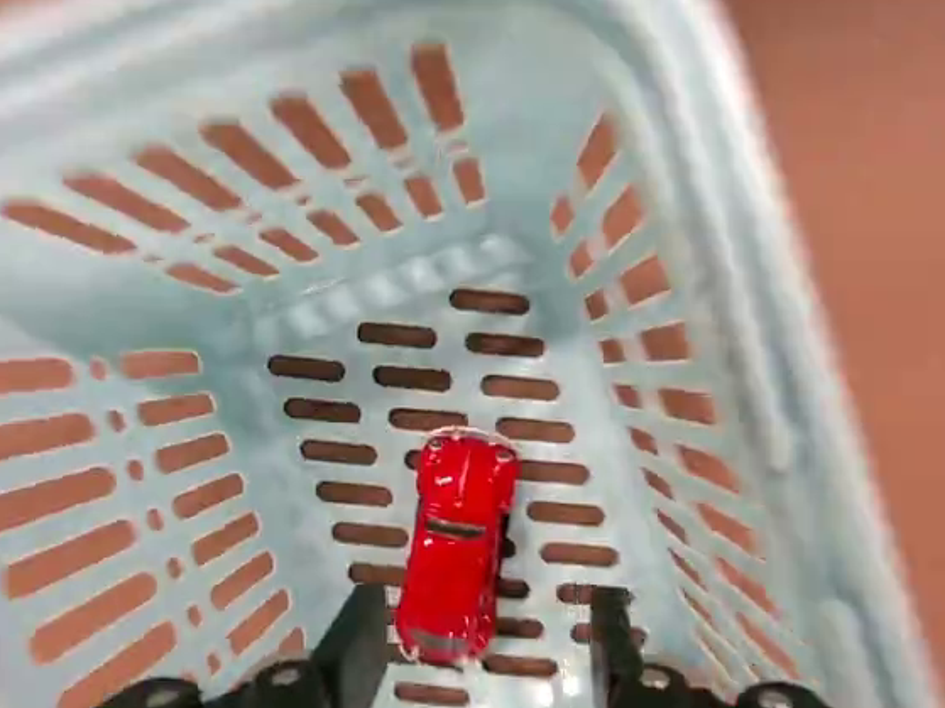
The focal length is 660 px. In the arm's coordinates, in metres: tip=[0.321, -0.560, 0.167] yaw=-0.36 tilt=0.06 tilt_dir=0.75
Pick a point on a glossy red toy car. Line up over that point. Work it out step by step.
Glossy red toy car: pixel (460, 546)
Going straight down, the gripper lands at: (504, 499)
Offset right in the picture ≈ -0.018 m
Offset up in the picture ≈ -0.018 m
Picture right, in the arm's axes = (cos(yaw), sin(yaw)) = (cos(-0.36), sin(-0.36)) = (0.936, -0.352)
Picture up, in the arm's axes = (-sin(yaw), cos(yaw)) = (0.352, 0.936)
Move = offset right × picture right + offset up × picture up = -0.018 × (0.936, -0.352) + (-0.018) × (0.352, 0.936) = (-0.023, -0.011) m
New position = tip + move = (0.321, -0.560) + (-0.023, -0.011) = (0.298, -0.571) m
Length of the move = √((-0.023)² + (-0.011)²) = 0.025 m
Lined up already (within 0.02 m)? 0.025 ≥ 0.02, so no
